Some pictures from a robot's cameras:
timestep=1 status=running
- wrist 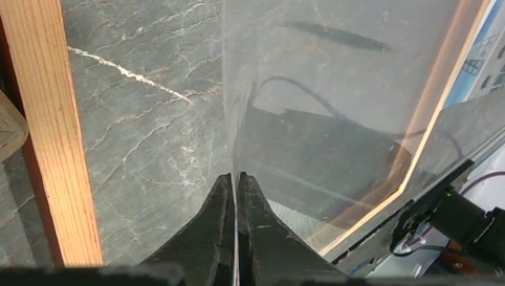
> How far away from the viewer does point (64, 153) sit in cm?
14.8
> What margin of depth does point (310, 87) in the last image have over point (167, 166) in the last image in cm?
4.9
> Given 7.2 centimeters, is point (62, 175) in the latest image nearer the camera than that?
no
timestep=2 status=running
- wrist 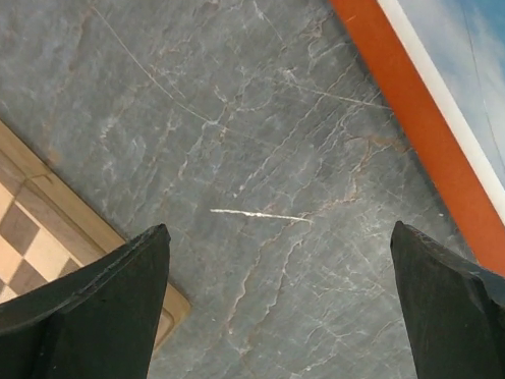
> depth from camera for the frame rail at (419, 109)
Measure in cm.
22.3
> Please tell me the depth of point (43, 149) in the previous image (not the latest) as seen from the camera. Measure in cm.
14.1
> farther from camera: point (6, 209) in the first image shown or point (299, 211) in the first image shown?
point (299, 211) in the first image shown
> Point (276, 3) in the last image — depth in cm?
25.4
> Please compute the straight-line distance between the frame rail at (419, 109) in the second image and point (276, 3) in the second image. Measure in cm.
10.3
